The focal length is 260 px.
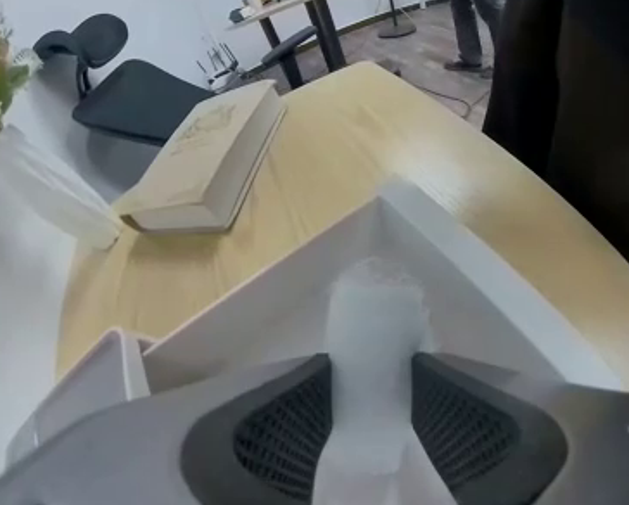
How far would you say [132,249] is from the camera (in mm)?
338

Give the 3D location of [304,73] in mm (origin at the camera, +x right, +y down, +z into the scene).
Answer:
(-145, -1595, 2058)

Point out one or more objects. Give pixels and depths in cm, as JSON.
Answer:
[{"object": "box wall", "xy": [520, 294], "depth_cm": 8.5}]

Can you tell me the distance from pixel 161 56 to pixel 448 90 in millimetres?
2234

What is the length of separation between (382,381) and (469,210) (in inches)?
6.19

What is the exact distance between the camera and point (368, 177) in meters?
0.241

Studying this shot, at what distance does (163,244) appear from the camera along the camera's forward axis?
313 millimetres

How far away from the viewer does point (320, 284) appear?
173 millimetres

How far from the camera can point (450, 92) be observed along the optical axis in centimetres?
127.2

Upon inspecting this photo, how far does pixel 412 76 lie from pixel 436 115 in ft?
5.566

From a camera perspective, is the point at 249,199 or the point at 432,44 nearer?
the point at 249,199

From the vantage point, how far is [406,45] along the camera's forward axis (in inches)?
68.92

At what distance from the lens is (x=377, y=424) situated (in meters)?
0.100

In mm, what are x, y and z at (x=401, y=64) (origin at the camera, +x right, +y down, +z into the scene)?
(609, -1430, 1604)

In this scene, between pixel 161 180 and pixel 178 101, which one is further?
pixel 178 101

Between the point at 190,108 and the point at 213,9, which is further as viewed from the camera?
the point at 213,9

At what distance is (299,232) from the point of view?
9.45 inches

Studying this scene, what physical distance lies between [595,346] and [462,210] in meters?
0.141
